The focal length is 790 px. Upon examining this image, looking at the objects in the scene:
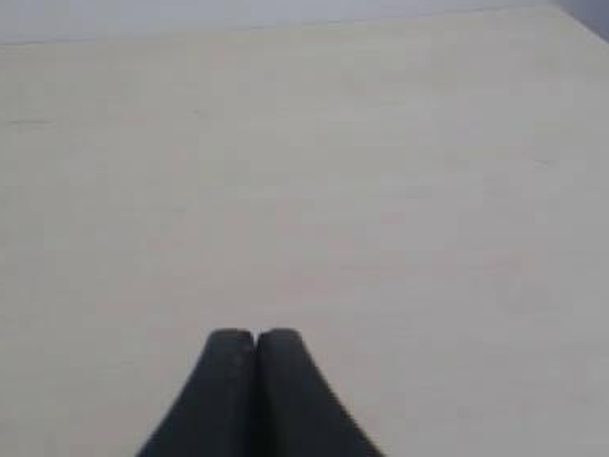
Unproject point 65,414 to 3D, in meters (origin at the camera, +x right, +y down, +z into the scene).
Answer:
(-0.100, 0.078, 0.336)

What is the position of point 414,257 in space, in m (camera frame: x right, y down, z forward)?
(0.058, 0.015, 0.428)

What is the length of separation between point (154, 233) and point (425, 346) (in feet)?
0.52

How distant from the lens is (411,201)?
1.538ft

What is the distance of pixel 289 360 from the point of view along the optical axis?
10.6cm

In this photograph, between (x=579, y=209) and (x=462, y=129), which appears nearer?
(x=579, y=209)

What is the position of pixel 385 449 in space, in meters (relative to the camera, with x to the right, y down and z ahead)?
(0.032, 0.088, 0.330)

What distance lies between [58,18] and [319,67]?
21.8 centimetres

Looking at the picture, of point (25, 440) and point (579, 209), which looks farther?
point (579, 209)

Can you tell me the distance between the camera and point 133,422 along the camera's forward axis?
0.33 m

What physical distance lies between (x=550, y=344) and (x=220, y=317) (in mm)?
153

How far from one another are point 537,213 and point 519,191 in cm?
2.3

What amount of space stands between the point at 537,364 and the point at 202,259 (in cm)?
17.0

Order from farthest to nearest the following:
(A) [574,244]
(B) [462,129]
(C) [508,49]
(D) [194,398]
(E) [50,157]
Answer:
(C) [508,49] > (B) [462,129] > (E) [50,157] > (A) [574,244] > (D) [194,398]

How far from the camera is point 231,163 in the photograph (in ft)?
1.62

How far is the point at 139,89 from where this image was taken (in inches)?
22.47

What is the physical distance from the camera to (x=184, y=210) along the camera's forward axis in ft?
1.49

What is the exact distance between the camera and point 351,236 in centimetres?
44.0

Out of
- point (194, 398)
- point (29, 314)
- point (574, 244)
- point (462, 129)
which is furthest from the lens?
point (462, 129)

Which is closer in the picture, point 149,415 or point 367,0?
point 149,415

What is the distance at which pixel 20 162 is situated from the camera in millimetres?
487

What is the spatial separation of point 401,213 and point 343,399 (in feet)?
0.47

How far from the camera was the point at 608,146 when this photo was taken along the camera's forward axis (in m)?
0.53
